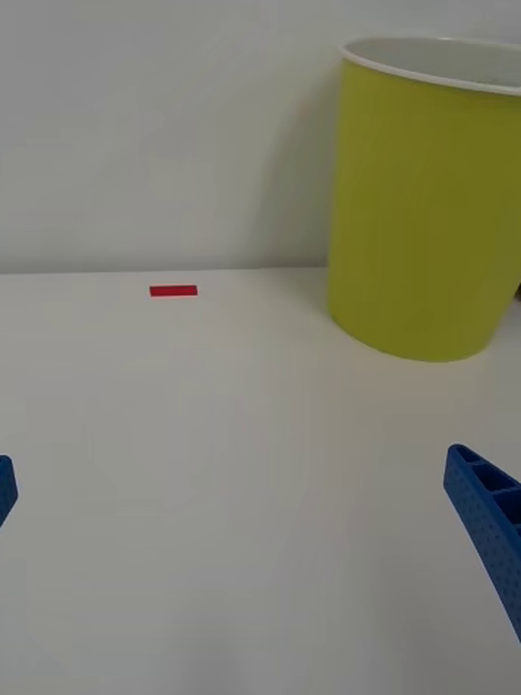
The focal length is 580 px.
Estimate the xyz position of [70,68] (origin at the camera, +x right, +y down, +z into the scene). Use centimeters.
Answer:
(-16.2, -24.0, 46.8)

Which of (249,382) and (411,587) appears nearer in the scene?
(411,587)

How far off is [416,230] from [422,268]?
0.033m

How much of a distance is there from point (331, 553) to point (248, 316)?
24.6cm

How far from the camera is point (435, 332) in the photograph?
483 millimetres

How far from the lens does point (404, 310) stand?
47.5cm

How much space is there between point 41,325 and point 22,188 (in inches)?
5.38

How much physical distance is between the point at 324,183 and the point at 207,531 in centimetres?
36.9

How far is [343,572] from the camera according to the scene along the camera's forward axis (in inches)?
13.14

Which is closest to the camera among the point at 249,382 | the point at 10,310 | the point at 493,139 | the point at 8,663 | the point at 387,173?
the point at 8,663

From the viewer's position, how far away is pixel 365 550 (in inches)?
13.63

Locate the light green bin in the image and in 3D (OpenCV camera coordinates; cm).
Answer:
[448,227], at (13.6, -8.8, 41.9)

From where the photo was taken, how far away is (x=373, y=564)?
1.114 ft

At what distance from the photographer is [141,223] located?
0.564m

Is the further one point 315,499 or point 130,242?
point 130,242

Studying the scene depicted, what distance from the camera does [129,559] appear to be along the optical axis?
328 mm

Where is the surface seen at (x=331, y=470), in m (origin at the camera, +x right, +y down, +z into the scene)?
(0.047, 0.081, 0.394)

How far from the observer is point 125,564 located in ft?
1.068
